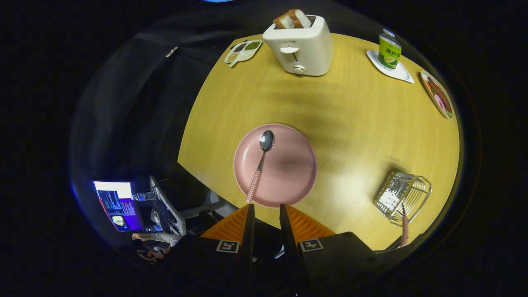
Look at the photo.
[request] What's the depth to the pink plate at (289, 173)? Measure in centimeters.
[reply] ~30.5cm
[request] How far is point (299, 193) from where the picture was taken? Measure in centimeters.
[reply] ~28.7cm
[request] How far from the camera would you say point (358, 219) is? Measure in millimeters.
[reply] ~218mm
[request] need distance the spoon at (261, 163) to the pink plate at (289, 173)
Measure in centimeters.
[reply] ~7.8cm
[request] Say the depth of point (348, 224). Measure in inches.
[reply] ~9.0in
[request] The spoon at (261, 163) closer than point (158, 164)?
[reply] yep
